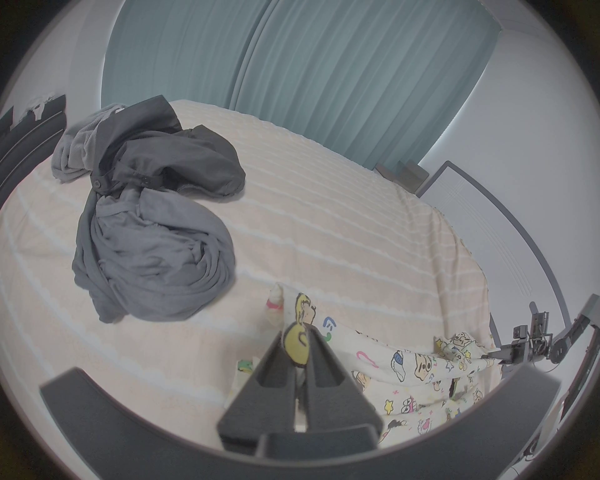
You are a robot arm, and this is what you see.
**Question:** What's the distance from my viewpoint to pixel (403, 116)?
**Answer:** Somewhere near 40.4 inches.

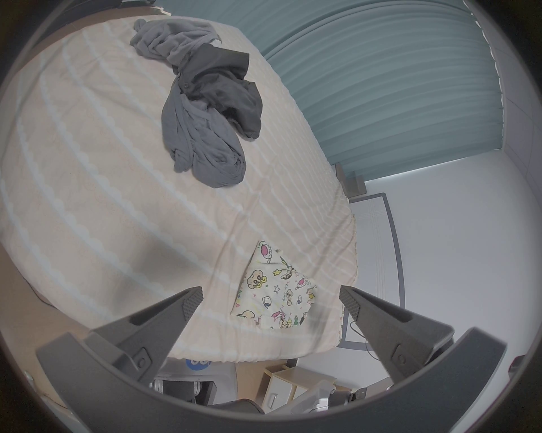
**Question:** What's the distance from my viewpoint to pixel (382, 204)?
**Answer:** Somewhere near 51.6 inches.

